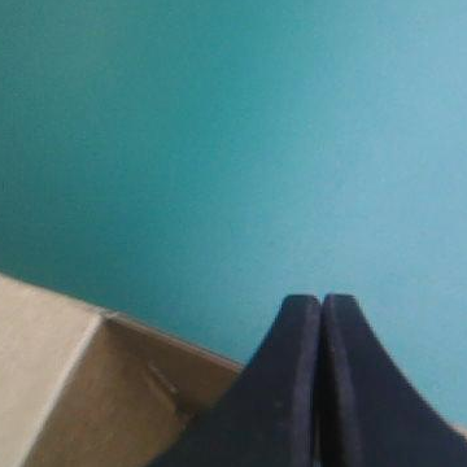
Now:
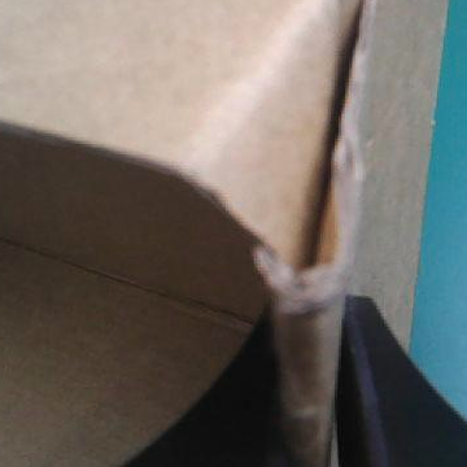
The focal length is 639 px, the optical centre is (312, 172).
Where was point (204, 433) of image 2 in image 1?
on the gripper
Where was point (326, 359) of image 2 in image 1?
moved
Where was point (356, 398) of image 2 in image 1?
on the gripper
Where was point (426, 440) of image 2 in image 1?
on the gripper
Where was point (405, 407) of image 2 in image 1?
on the gripper
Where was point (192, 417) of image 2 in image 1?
on the gripper
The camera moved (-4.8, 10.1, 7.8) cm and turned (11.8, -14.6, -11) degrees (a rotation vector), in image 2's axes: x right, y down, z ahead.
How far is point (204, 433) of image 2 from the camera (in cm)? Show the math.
Same point in image 1: it moves with the camera, so can't triangulate
Depth ≈ 7.4 cm
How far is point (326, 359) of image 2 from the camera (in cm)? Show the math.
Same point in image 1: it moved, so can't triangulate
Depth ≈ 8.9 cm
